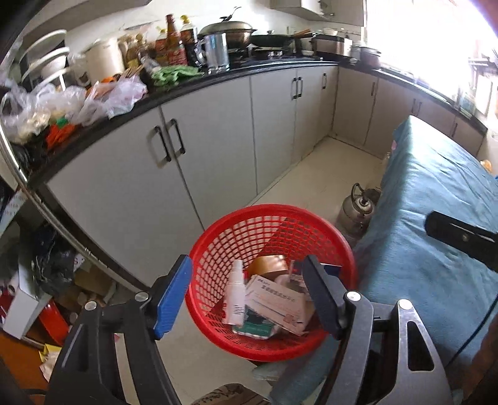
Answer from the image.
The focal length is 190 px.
Checking: how far is the metal kettle from my camera right now?
A) 53.8 centimetres
B) 32.4 centimetres
C) 89.3 centimetres
-> C)
The white spray bottle — how wide is it in reality?
A) 3.0 centimetres
B) 1.4 centimetres
-> A)
Quick one: depth of the dark green packet?
A) 23.3 centimetres
B) 14.4 centimetres
-> A)
